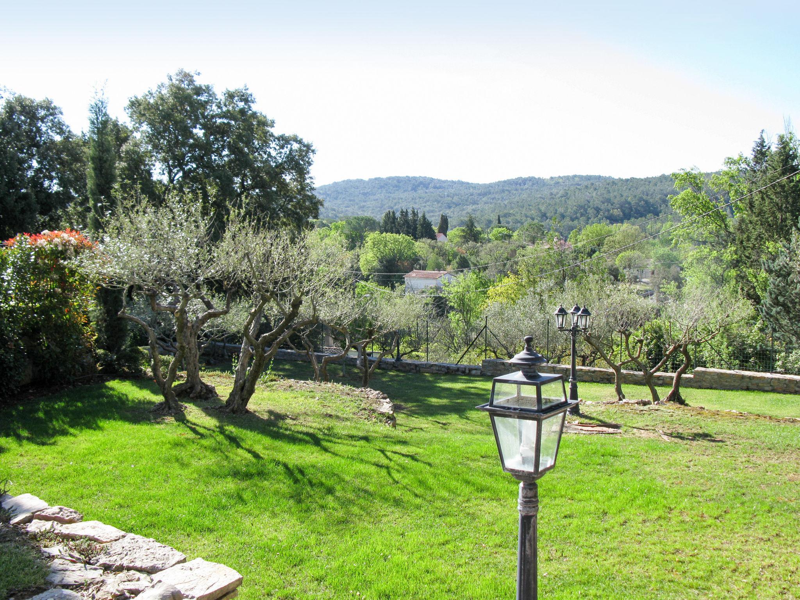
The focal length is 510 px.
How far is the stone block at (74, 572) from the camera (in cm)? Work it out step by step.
Opposite edges: (49, 567), (101, 579)
Real span ≈ 35.1 cm
Span in pixels = √((101 - 49)² + (579 - 567)²) = 53 px
Distance = focal length × real span / span in pixels = 510 × 35.1 / 53 = 337.8 cm
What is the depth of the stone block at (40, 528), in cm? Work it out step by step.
Opposite edges: (26, 525), (54, 528)
Real span ≈ 22.1 cm
Span in pixels = √((54 - 26)² + (528 - 525)²) = 28 px
Distance = focal length × real span / span in pixels = 510 × 22.1 / 28 = 402.5 cm
